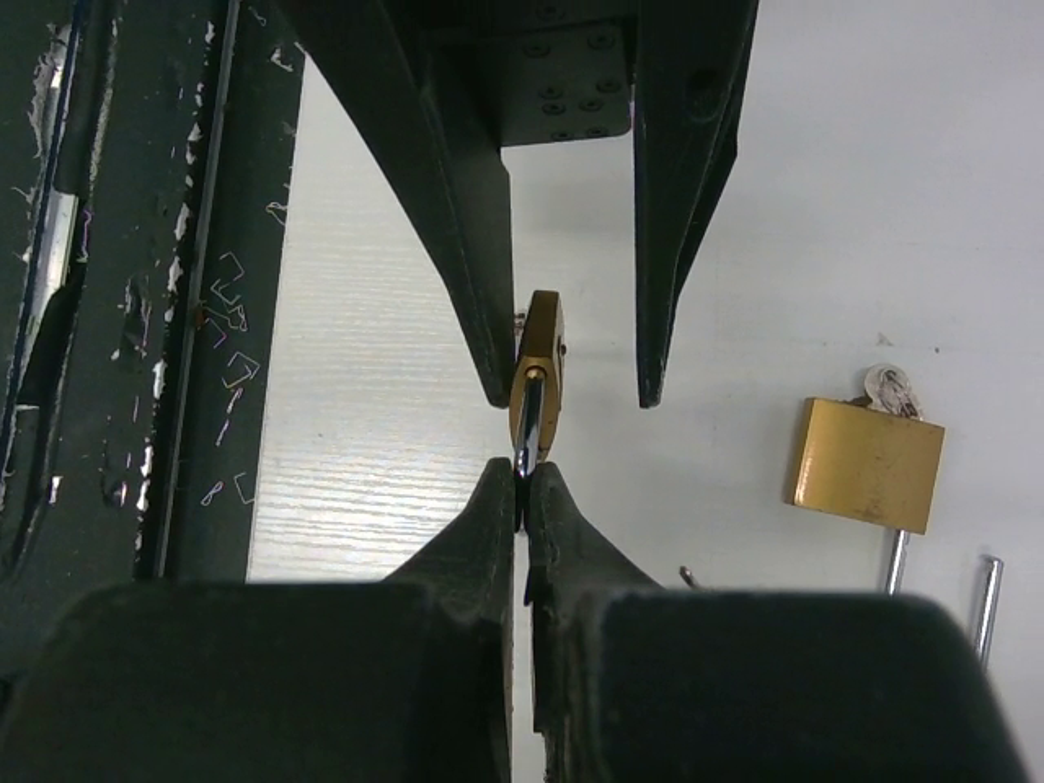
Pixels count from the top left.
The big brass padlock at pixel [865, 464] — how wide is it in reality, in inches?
around 2.3 inches
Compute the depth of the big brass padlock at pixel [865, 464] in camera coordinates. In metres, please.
around 0.253 metres
